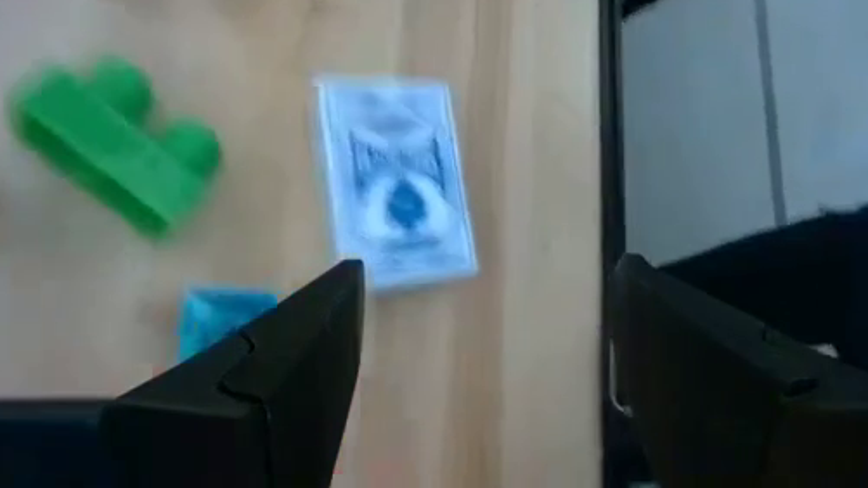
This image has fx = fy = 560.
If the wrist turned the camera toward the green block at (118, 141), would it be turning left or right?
left

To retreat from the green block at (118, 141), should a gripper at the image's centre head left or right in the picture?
right

